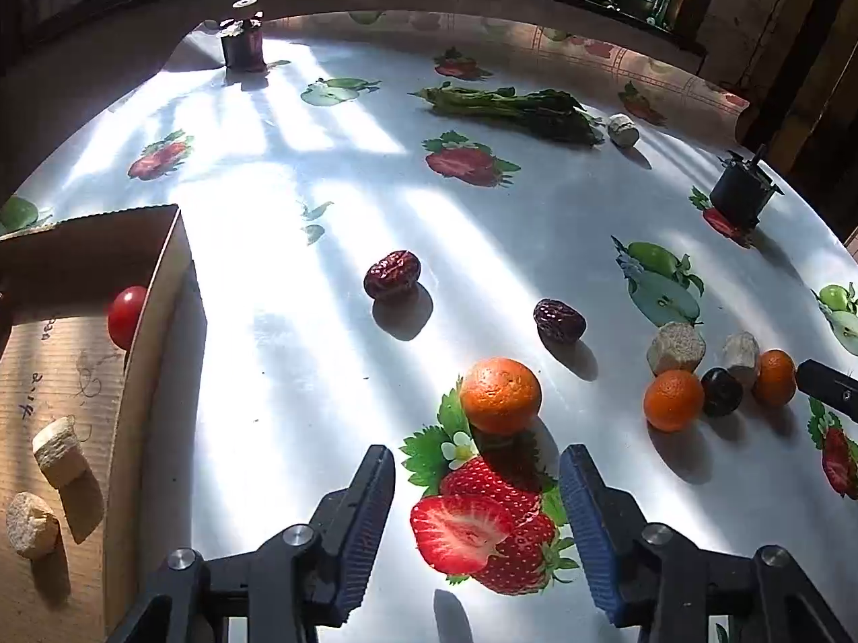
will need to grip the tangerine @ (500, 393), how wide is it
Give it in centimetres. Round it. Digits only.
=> 3
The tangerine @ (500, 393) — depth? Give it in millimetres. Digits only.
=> 159
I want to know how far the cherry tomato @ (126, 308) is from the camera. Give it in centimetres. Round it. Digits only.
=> 14
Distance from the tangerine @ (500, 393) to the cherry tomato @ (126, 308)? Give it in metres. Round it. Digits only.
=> 0.17
